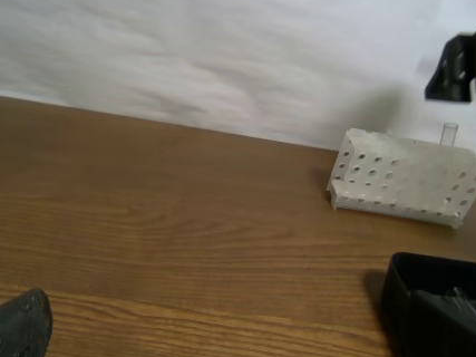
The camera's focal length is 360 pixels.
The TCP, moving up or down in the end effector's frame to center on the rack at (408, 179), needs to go 13.5 centimeters down.
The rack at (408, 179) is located 44.3 centimeters from the end effector's fingertips.
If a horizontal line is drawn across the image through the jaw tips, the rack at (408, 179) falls above it.
